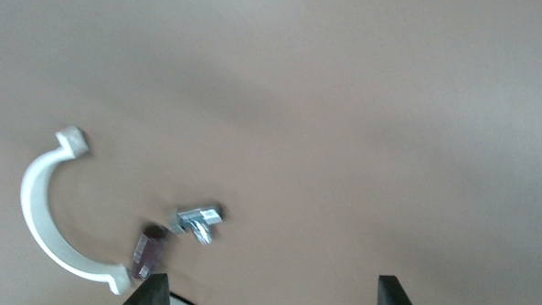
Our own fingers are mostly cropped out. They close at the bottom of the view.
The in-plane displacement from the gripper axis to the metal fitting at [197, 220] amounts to 3.7 in left and 0.8 in down.
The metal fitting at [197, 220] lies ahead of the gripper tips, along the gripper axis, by 8.5 in.
